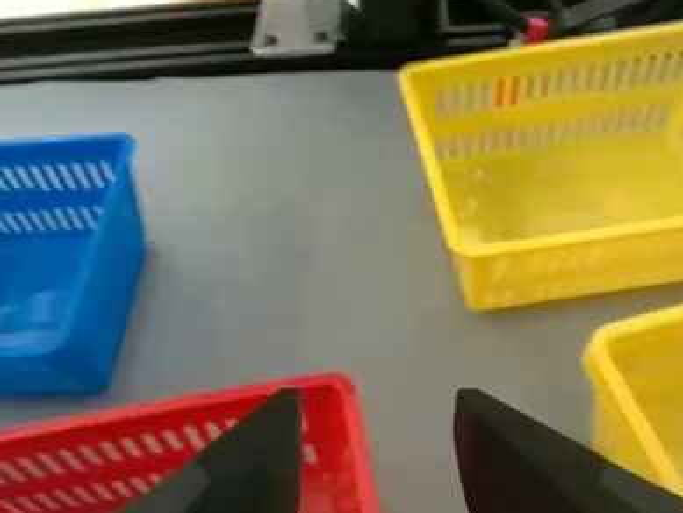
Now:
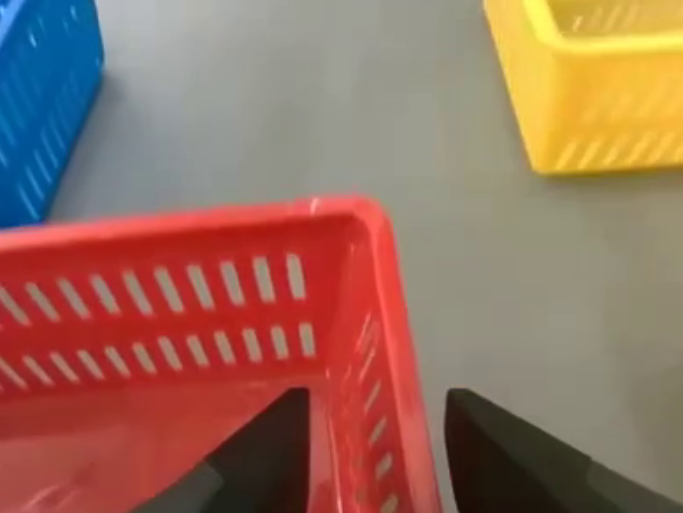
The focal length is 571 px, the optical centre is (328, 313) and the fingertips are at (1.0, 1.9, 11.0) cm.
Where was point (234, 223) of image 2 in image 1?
[244, 397]
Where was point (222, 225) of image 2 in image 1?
[236, 398]
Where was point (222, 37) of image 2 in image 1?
[233, 209]
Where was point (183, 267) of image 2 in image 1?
[204, 424]
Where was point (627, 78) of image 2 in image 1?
[514, 259]
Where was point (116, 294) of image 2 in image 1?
[161, 442]
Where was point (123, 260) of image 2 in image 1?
[167, 423]
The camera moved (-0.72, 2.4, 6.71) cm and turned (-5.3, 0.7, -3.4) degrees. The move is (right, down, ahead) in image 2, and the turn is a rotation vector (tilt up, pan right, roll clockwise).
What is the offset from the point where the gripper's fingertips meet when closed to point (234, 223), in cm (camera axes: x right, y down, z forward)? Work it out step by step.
Match in image 1: (244, 397)
Lens distortion: small
With the camera's turn undone = (244, 397) rotated by (5.3, -0.7, 3.4) degrees = (234, 338)
Shift in y = 338 − 223 = 115 px
Pixels from centre = 338 − 313 = 25 px
Depth = (focal length × move down − pixels from centre × move ahead) ÷ shift = (571 × 2.4 − 25 × 6.71) ÷ 115 = (1370.4 − 167.75) ÷ 115 = 1202.65 ÷ 115 = 10.5 cm
Right of the camera = (x − centre x) × depth ÷ focal length = (234 − 328) × 10.5 ÷ 571 = -1.7 cm
Down from the camera = (y − centre y) × depth ÷ focal length = (223 − 313) × 10.5 ÷ 571 = -1.7 cm
Offset = (right, down, depth) − fingertips = (-1.7, -1.7, 10.5) − (1.0, 1.9, 11.0) = (-2.7, -3.6, -0.5) cm
Between the fingers? no
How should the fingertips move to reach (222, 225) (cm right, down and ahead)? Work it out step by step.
Match in image 1: (236, 398)
Lens distortion: small
With the camera's turn undone = (236, 398) rotated by (5.3, -0.7, 3.4) degrees = (226, 339)
Shift in y = 339 − 225 = 114 px
Pixels from centre = 339 − 313 = 26 px
Depth = (focal length × move down − pixels from centre × move ahead) ÷ shift = (571 × 2.4 − 26 × 6.71) ÷ 114 = (1370.4 − 174.46) ÷ 114 = 1195.94 ÷ 114 = 10.5 cm
Right of the camera = (x − centre x) × depth ÷ focal length = (222 − 328) × 10.5 ÷ 571 = -1.9 cm
Down from the camera = (y − centre y) × depth ÷ focal length = (225 − 313) × 10.5 ÷ 571 = -1.6 cm
Offset = (right, down, depth) − fingertips = (-1.9, -1.6, 10.5) − (1.0, 1.9, 11.0) = (-2.9, -3.5, -0.5) cm
Between the fingers? no
